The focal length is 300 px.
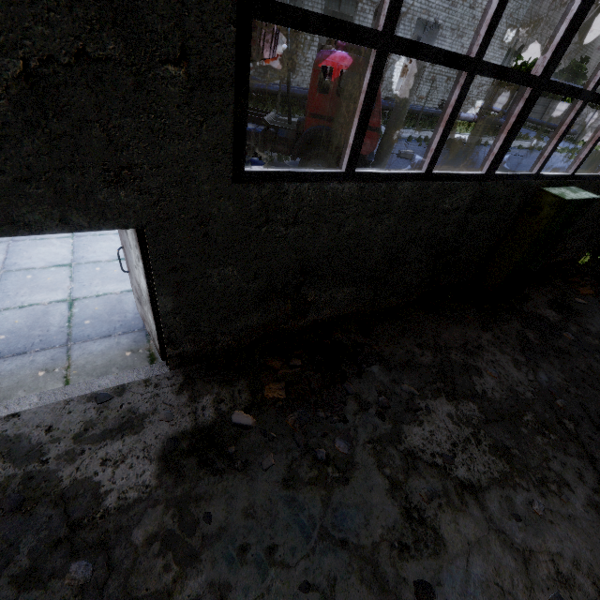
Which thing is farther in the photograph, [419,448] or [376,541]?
[419,448]

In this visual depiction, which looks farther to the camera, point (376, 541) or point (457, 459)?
point (457, 459)

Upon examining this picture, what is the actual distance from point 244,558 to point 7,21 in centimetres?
429

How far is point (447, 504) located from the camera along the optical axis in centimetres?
348

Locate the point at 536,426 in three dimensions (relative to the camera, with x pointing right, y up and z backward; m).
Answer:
(3.58, -1.90, -4.53)

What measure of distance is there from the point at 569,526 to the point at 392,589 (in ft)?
7.91

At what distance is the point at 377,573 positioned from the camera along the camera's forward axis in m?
2.91

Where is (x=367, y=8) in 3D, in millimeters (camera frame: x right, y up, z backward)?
(5218, 22348, -23031)

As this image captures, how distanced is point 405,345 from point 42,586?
5160 mm

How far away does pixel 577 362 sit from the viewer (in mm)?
5820

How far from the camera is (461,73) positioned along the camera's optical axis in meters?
3.30

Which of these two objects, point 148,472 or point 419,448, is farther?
point 419,448

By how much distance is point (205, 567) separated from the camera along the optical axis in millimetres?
2730

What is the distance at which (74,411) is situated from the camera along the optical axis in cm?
354

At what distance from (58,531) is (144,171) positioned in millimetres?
3312

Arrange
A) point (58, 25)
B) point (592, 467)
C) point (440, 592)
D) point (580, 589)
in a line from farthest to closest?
point (592, 467) > point (580, 589) > point (440, 592) > point (58, 25)

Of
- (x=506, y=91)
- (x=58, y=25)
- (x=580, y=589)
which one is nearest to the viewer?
(x=58, y=25)

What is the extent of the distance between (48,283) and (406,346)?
627cm

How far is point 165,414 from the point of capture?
366cm

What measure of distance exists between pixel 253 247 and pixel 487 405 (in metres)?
4.28

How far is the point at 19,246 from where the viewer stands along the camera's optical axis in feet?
18.6

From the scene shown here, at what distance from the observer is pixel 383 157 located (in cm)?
1030

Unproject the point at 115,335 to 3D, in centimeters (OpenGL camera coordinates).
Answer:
(-280, -53, -456)
